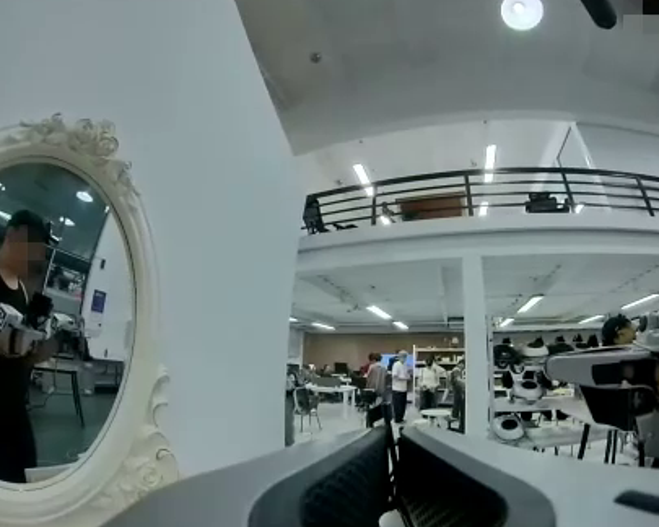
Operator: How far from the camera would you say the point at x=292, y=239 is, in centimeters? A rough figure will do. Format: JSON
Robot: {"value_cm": 111}
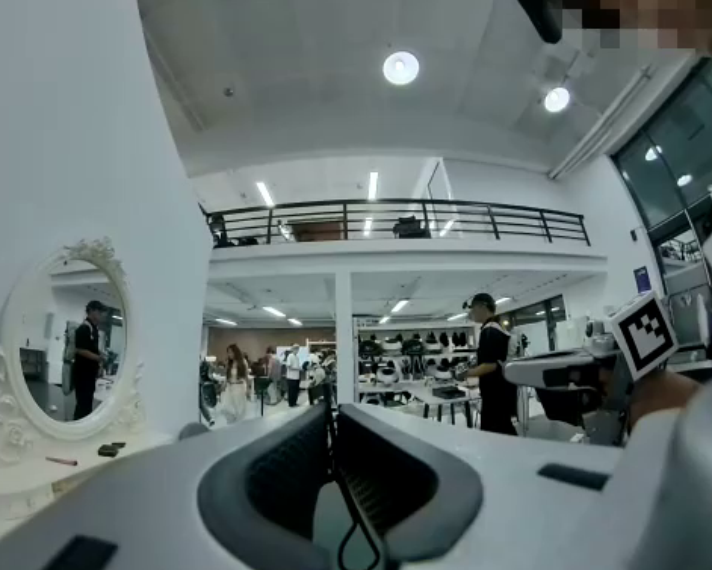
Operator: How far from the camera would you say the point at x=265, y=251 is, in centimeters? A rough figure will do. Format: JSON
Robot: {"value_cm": 320}
